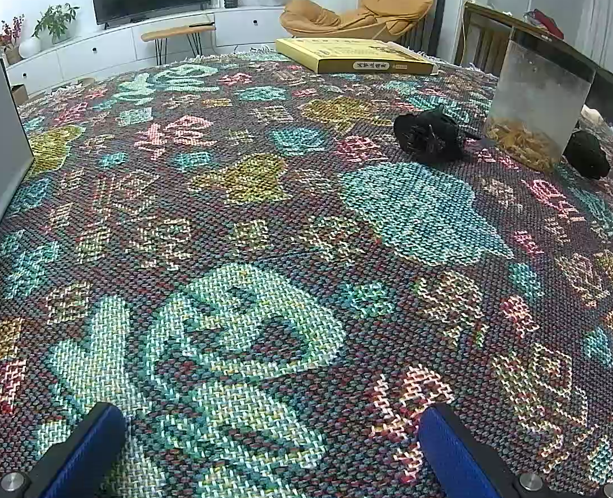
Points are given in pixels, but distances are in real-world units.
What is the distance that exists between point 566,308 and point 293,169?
0.173 metres

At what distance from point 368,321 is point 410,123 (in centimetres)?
15.0

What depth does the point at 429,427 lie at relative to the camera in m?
0.093

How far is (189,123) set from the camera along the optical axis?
9.75 inches

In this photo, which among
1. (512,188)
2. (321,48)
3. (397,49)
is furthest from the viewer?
(397,49)

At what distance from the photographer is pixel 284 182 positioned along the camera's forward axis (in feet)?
0.627

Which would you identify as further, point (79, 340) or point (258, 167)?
point (258, 167)

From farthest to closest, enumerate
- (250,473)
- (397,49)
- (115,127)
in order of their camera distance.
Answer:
1. (397,49)
2. (115,127)
3. (250,473)

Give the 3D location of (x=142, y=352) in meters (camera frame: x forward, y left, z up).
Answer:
(0.112, 0.060, -0.036)

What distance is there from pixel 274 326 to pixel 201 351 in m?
0.028

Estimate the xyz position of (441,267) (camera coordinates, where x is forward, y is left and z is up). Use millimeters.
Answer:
(155, -63, -7)

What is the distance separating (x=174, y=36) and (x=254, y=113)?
2384 mm

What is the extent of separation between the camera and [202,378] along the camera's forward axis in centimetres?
10.8

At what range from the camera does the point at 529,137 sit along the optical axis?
0.818ft

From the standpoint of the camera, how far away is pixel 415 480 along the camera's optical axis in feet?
0.291

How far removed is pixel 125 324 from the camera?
0.119 m

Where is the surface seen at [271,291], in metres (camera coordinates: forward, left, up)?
(0.137, 0.014, -0.017)

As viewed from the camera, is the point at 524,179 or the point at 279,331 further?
the point at 524,179

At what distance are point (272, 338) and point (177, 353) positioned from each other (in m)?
0.035

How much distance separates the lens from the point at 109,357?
109 mm

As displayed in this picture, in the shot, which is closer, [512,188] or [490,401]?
[490,401]

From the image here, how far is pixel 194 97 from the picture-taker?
29.1 centimetres

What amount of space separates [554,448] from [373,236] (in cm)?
12.6
